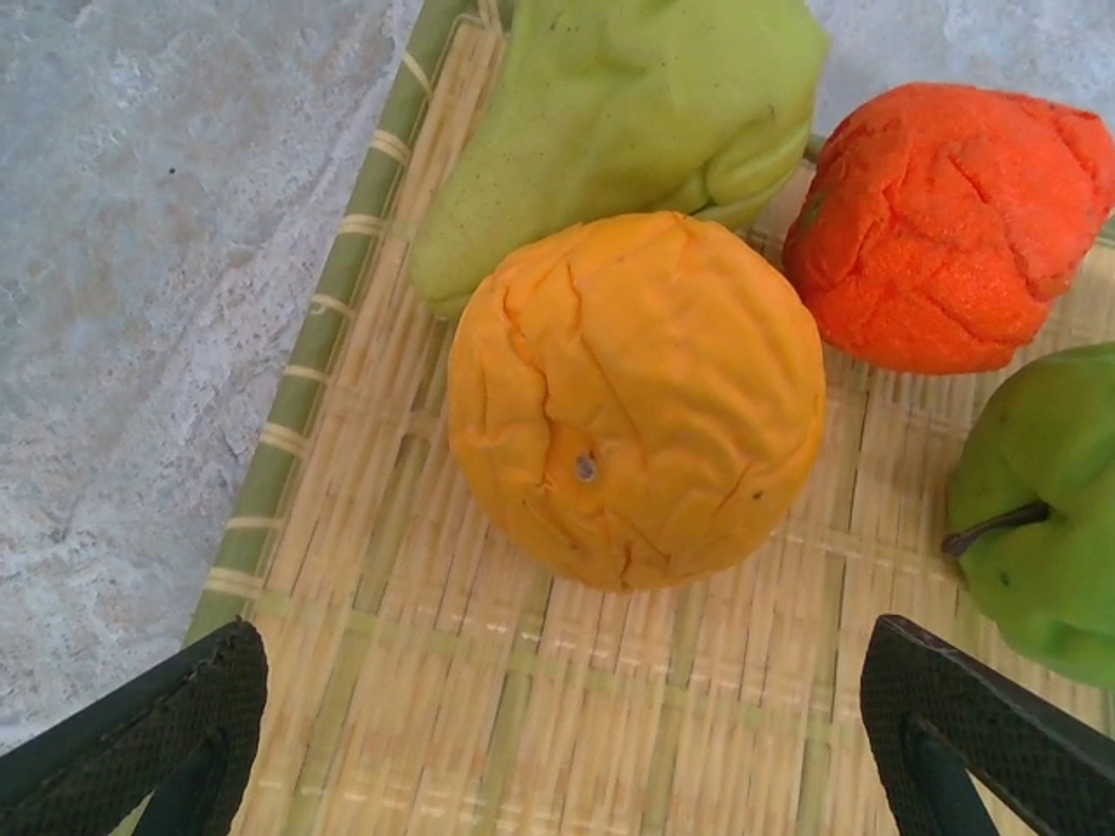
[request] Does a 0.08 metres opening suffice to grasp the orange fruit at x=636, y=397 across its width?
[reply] Yep.
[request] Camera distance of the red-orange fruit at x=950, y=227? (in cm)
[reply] Close to 12.3 centimetres.
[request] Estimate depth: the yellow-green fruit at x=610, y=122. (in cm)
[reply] About 11.6 centimetres.
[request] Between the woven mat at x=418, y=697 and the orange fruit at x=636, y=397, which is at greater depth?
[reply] The woven mat lies farther out.
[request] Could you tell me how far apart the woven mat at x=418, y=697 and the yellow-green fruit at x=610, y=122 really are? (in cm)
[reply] Estimated: 11.4 centimetres.
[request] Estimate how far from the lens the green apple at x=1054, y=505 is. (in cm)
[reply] Around 12.3 centimetres.
